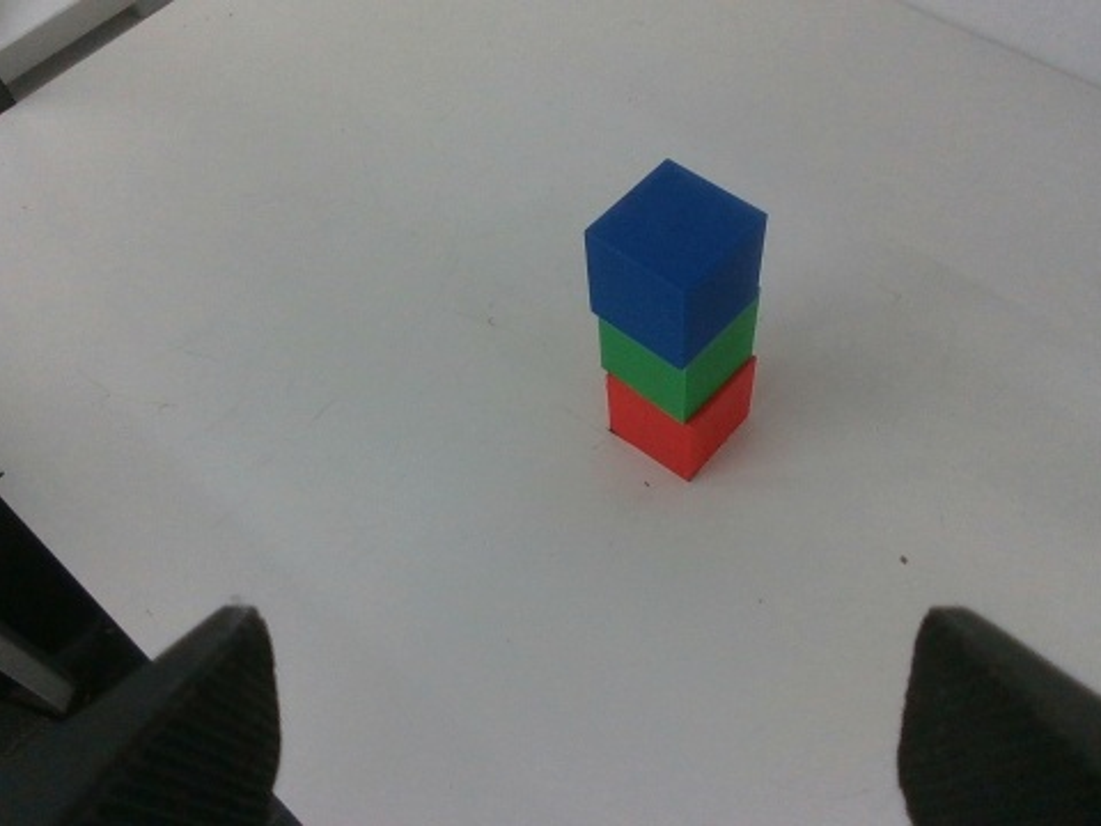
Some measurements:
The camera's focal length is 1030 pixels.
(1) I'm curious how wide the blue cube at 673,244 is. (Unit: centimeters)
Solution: 7.0
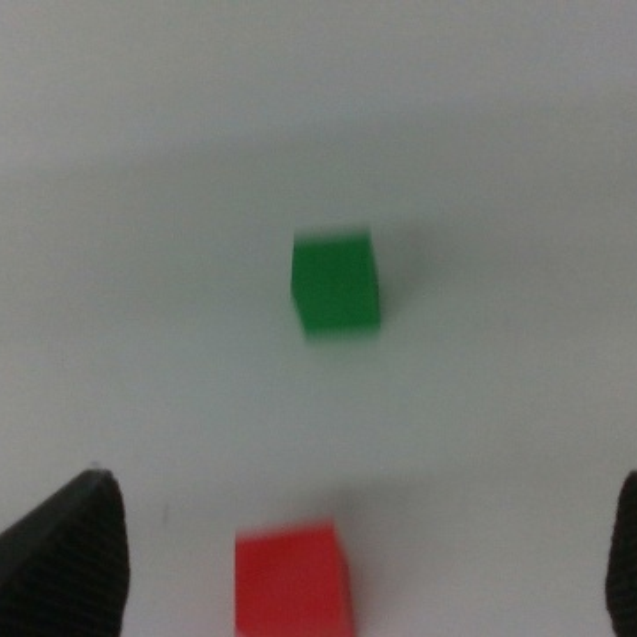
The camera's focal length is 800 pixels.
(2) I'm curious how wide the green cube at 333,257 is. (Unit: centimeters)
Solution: 5.3
